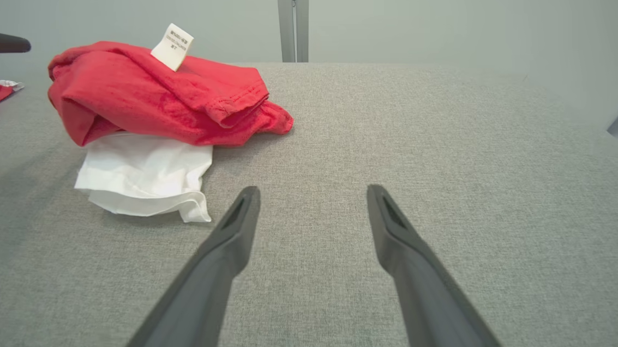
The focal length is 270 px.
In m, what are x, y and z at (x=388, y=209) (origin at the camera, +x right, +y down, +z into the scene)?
(0.027, 0.013, 0.093)

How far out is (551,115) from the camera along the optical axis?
1.122ft

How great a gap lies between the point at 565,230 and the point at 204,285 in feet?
0.93

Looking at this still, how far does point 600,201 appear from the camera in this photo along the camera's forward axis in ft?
0.79

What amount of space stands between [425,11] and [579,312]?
27.50 inches

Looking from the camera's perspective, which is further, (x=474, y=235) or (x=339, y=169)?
(x=339, y=169)

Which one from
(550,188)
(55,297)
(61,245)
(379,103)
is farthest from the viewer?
(379,103)

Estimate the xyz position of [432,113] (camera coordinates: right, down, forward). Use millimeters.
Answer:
(151, -74, 330)

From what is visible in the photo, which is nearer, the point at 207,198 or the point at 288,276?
the point at 288,276

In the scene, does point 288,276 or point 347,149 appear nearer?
point 288,276

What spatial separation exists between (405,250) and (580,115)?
0.44m

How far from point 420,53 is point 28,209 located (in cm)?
83.1

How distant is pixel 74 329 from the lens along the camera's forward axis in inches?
6.73

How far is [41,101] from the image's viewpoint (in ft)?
1.17

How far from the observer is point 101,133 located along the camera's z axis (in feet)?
0.64

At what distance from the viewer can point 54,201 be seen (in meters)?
0.23

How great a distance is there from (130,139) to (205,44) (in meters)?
0.62

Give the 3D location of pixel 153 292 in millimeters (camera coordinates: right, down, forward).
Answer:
(-109, 84, 184)

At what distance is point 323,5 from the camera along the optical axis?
66.7cm

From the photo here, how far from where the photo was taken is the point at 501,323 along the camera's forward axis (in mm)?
176

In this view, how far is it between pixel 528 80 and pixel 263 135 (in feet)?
1.42

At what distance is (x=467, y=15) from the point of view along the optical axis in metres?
0.66

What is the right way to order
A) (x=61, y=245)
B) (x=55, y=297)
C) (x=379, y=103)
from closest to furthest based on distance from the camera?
(x=55, y=297), (x=61, y=245), (x=379, y=103)
